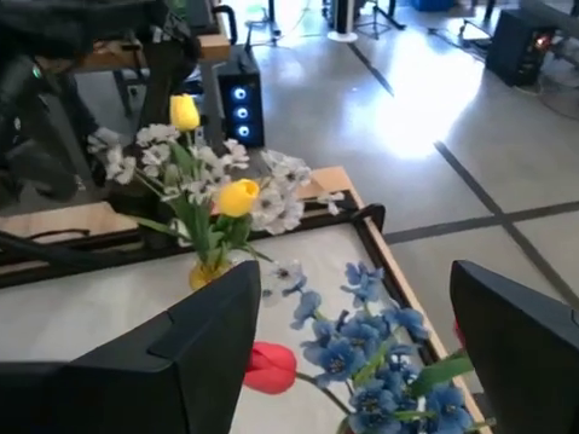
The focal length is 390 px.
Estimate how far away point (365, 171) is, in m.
2.267
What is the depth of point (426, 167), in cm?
231.7
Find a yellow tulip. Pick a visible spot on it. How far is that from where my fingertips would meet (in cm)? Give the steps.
Where the fingertips would meet: at (366, 280), depth: about 10.9 cm
Yellow tulip: at (183, 113), depth: about 49.9 cm
Forward = object depth - fingertip depth = 49.9 - 10.9 = 39.0 cm
Right of the fingertips: about -19.6 cm
Down from the fingertips: about -14.7 cm
Distance = sqrt(forward^2 + right^2 + down^2) = sqrt(39.0^2 + (-19.6)^2 + (-14.7)^2) = 46.1 cm
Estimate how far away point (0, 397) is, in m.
0.033
